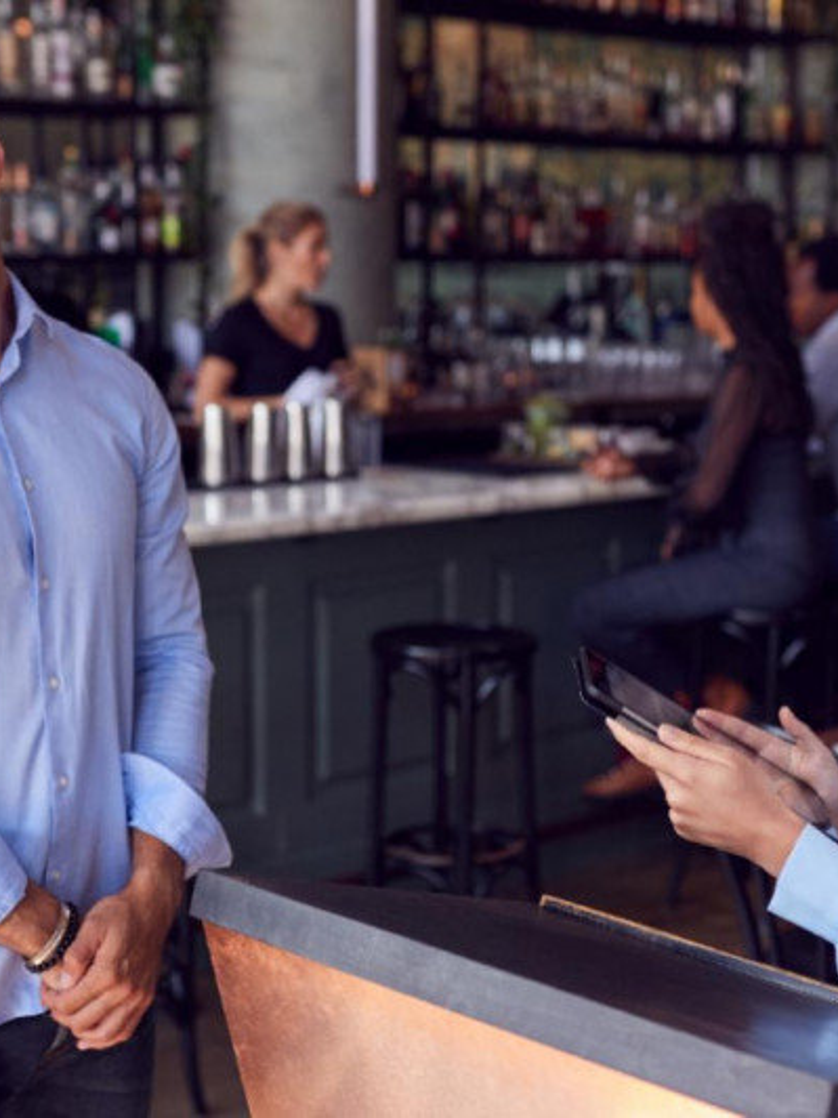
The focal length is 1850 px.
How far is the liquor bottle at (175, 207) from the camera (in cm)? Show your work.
Edge pixels: (174, 163), (173, 252)
Physical size ≈ 33.6 cm
Apparent size = √((174 − 173)² + (252 − 163)²) = 89 px
Depth = focal length × physical size ÷ apparent size = 1850 × 33.6 ÷ 89 = 698.4 cm
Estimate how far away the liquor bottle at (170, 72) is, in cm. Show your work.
Edge pixels: (170, 33), (166, 102)
Physical size ≈ 25.6 cm
Apparent size = √((170 − 166)² + (102 − 33)²) = 69 px
Depth = focal length × physical size ÷ apparent size = 1850 × 25.6 ÷ 69 = 686.4 cm
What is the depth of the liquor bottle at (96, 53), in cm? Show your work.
Edge pixels: (97, 10), (97, 98)
Physical size ≈ 31.5 cm
Apparent size = 98 − 10 = 88 px
Depth = focal length × physical size ÷ apparent size = 1850 × 31.5 ÷ 88 = 662.2 cm
